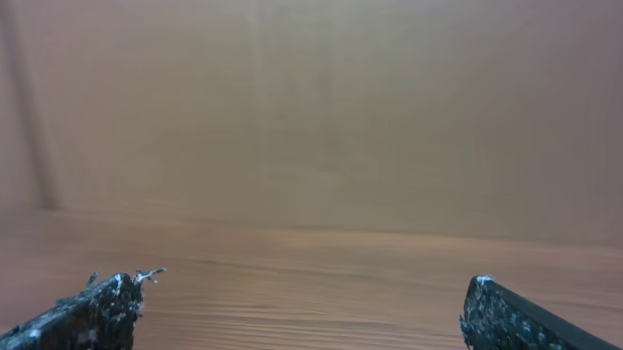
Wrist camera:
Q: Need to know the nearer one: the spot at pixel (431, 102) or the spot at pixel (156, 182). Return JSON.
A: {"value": "spot at pixel (431, 102)"}
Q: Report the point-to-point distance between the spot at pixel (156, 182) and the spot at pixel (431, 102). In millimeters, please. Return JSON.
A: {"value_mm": 643}
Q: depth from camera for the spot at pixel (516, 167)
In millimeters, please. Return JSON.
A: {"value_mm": 547}
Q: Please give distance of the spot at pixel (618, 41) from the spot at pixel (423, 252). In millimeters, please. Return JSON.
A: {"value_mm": 414}
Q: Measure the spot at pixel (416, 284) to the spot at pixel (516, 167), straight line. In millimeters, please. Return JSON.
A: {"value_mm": 266}
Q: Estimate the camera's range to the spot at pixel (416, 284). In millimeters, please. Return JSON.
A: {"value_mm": 474}
